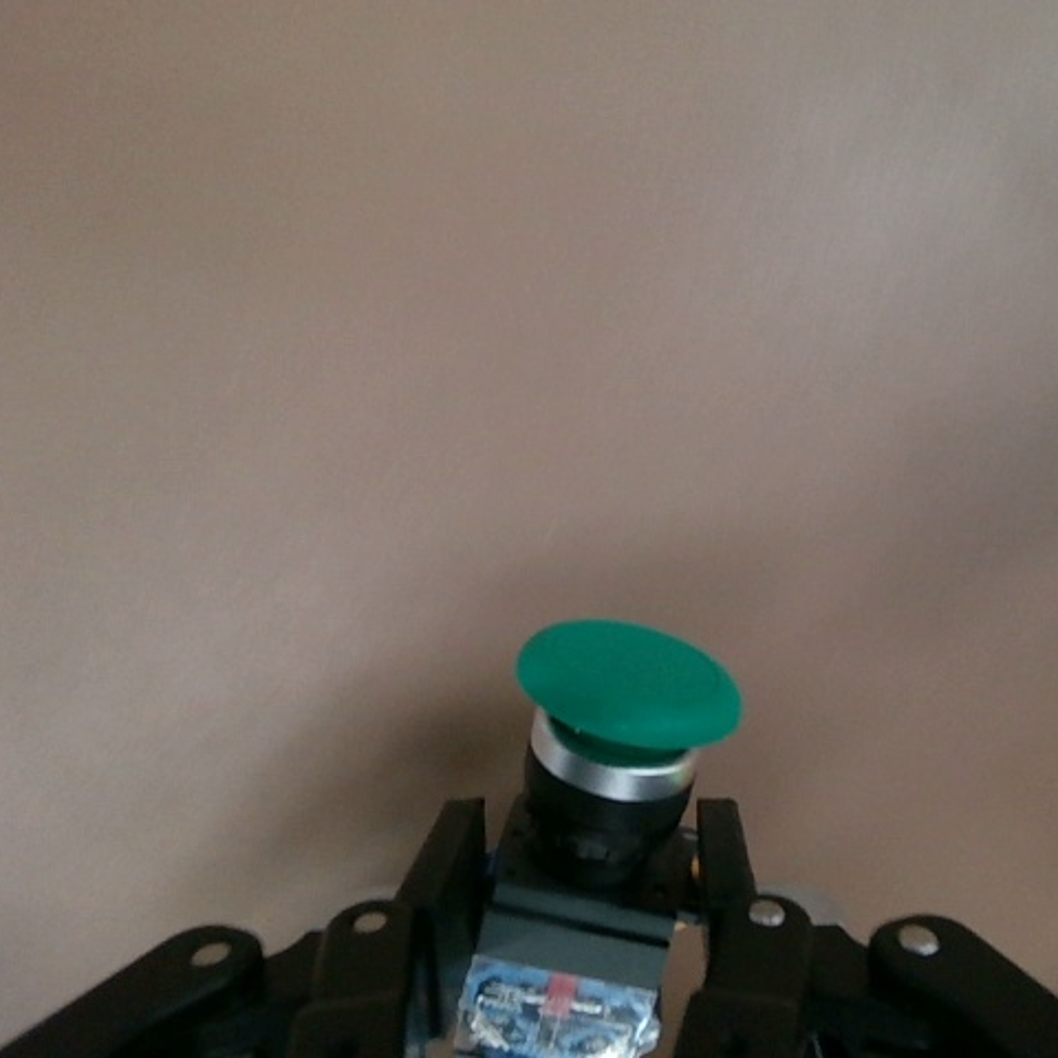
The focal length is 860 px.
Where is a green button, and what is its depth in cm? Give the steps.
Pixel: (627, 684)
Endpoints: (519, 673), (738, 697)
Size in the image = √((738 − 519)² + (697 − 673)²) = 220 px
Physical size ≈ 3.7 cm
Depth = focal length × physical size ÷ size in the image = 860 × 3.7 ÷ 220 = 14.5 cm
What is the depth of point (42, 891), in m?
0.345
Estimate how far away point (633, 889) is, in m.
0.147
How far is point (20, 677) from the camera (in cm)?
33.4
